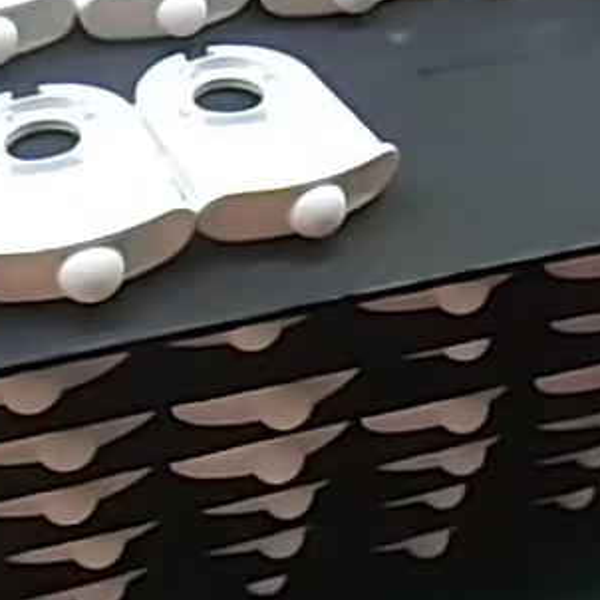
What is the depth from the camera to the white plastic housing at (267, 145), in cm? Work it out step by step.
Opposite edges: (160, 146), (394, 146)
True span parallel to the image plane ~ 6.6 cm
Span in the image = 394 - 160 = 234 px
Focal length ~ 1170 px
Depth = focal length * true span / span in the image = 1170 * 6.6 / 234 = 33.0 cm
